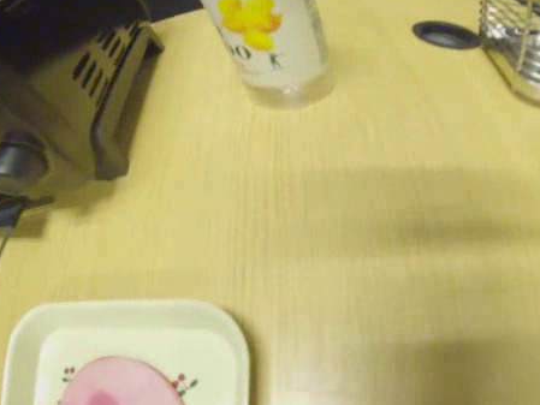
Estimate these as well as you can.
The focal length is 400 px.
> What's the depth of the counter near (x=485, y=250) in this frame? [cm] Answer in a sentence.
The camera is 16.9cm from the counter near (x=485, y=250).
> What's the depth of the surface at (x=177, y=149) in this frame? [cm] Answer in a sentence.
The camera is 25.8cm from the surface at (x=177, y=149).
> What's the depth of the surface at (x=514, y=191) in this frame? [cm] Answer in a sentence.
The camera is 18.4cm from the surface at (x=514, y=191).
